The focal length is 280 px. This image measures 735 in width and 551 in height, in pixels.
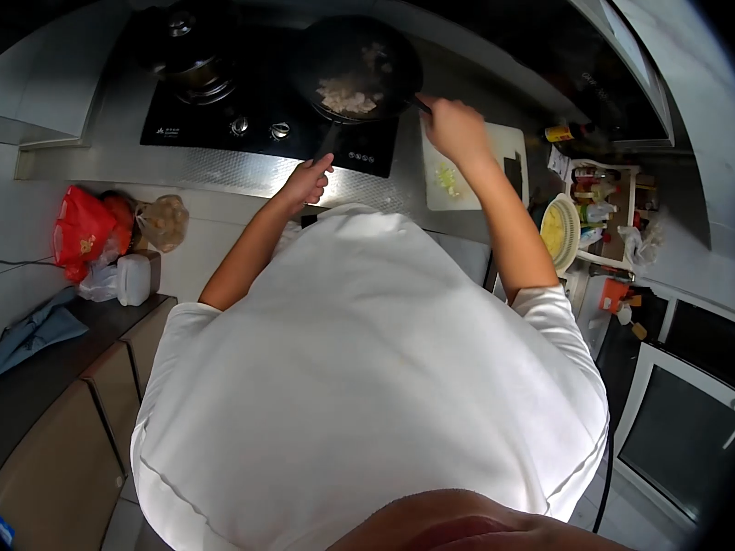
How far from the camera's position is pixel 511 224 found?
361 mm

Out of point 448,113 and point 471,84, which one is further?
point 471,84

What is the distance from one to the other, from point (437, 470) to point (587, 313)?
48.96 inches

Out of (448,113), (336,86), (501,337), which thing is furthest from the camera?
(336,86)

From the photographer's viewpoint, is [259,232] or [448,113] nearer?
[448,113]

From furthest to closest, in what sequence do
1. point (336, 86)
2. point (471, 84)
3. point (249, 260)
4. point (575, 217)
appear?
point (575, 217) > point (471, 84) > point (336, 86) > point (249, 260)

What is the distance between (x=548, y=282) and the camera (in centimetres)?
36.3

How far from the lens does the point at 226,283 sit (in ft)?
1.316

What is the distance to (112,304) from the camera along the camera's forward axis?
971mm

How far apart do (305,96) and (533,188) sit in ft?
2.647

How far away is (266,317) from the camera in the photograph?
0.273 meters

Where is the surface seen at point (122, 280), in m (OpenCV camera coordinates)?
(-1.128, 0.030, 0.948)

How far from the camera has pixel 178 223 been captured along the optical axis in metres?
1.178

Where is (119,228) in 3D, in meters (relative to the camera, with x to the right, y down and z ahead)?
(-1.172, -0.219, 0.948)

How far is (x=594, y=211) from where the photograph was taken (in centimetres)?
78.8

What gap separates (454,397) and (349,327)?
11.4 cm

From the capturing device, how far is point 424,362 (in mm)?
228

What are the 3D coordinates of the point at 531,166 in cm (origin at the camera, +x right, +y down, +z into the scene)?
(59.5, -38.1, 83.8)

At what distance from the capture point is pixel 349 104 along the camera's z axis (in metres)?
0.569

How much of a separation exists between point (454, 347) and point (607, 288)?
47.54 inches

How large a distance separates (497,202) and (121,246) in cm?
145.5

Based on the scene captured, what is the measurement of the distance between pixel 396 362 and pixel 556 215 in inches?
38.02

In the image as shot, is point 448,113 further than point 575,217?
No
